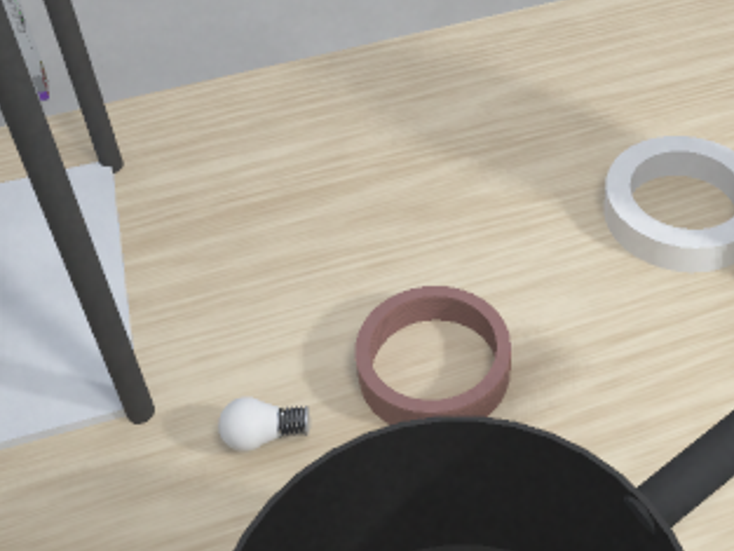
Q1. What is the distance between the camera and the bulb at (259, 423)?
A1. It's roughly 61.1 centimeters from the lens.

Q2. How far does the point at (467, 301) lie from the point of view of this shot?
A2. 65.6 centimeters, roughly.

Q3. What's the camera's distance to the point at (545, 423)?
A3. It's 62.3 centimeters away.

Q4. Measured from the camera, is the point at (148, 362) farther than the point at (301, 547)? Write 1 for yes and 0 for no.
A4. 1

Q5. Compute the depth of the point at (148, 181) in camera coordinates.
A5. I'd estimate 78.6 centimeters.

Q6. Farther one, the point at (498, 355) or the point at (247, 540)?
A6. The farther one is the point at (498, 355).

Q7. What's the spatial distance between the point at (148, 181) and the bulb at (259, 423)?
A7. Somewhere around 25.1 centimeters.

